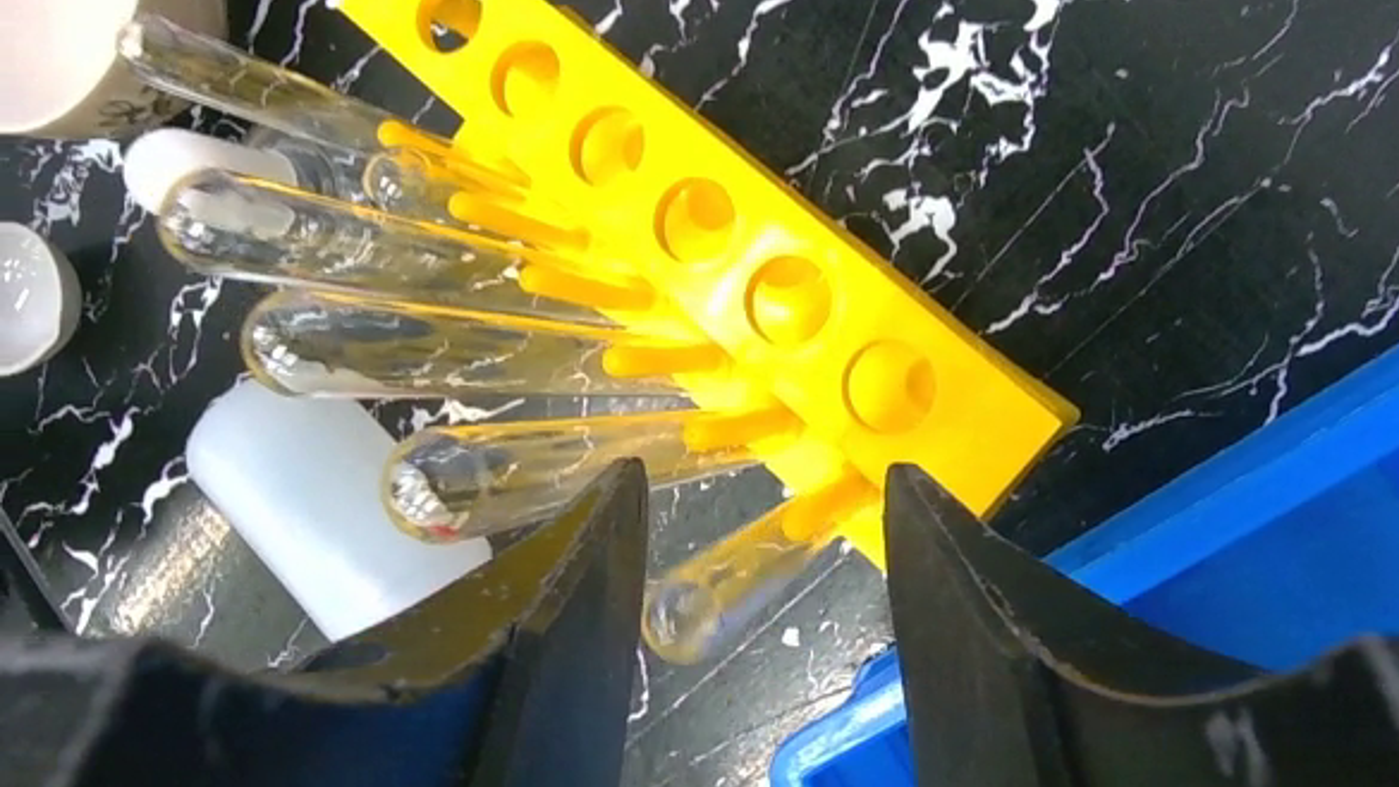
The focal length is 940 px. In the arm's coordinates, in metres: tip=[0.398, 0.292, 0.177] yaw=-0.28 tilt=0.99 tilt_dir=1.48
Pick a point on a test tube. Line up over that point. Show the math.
Test tube: pixel (460, 479)
Going straight down, the gripper lands at: (854, 469)
Gap right in the image ~ -0.044 m
Gap up in the image ~ 0.001 m
Image right, in the arm's axes = (cos(yaw), sin(yaw)) = (cos(-0.28), sin(-0.28)) = (0.961, -0.276)
Image up, in the arm's axes = (-sin(yaw), cos(yaw)) = (0.276, 0.961)
Move = gap right * image right + gap up * image up = -0.044 * (0.961, -0.276) + 0.001 * (0.276, 0.961) = (-0.042, 0.013) m
Goal = tip + move = (0.398, 0.292) + (-0.042, 0.013) = (0.356, 0.305) m
Distance to move = sqrt((-0.042)**2 + 0.013**2) = 0.044 m
Lined up already (within 0.02 m)? 0.044 >= 0.02, so no
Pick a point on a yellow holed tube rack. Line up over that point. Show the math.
Yellow holed tube rack: pixel (886, 379)
Going straight down, the gripper lands at: (854, 469)
Gap right in the image ~ 0.008 m
Gap up in the image ~ 0.021 m
Image right, in the arm's axes = (cos(yaw), sin(yaw)) = (cos(-0.28), sin(-0.28)) = (0.961, -0.276)
Image up, in the arm's axes = (-sin(yaw), cos(yaw)) = (0.276, 0.961)
Move = gap right * image right + gap up * image up = 0.008 * (0.961, -0.276) + 0.021 * (0.276, 0.961) = (0.013, 0.018) m
Goal = tip + move = (0.398, 0.292) + (0.013, 0.018) = (0.411, 0.310) m
Distance to move = sqrt(0.013**2 + 0.018**2) = 0.022 m
Lined up already (within 0.02 m)? 0.022 >= 0.02, so no
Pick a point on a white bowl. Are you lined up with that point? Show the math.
White bowl: pixel (39, 288)
Going straight down, the gripper lands at: (854, 469)
Gap right in the image ~ -0.368 m
Gap up in the image ~ 0.074 m
Image right, in the arm's axes = (cos(yaw), sin(yaw)) = (cos(-0.28), sin(-0.28)) = (0.961, -0.276)
Image up, in the arm's axes = (-sin(yaw), cos(yaw)) = (0.276, 0.961)
Move = gap right * image right + gap up * image up = -0.368 * (0.961, -0.276) + 0.074 * (0.276, 0.961) = (-0.333, 0.173) m
Goal = tip + move = (0.398, 0.292) + (-0.333, 0.173) = (0.065, 0.465) m
Distance to move = sqrt((-0.333)**2 + 0.173**2) = 0.375 m
Lined up (within 0.02 m)? 0.375 >= 0.02, so no
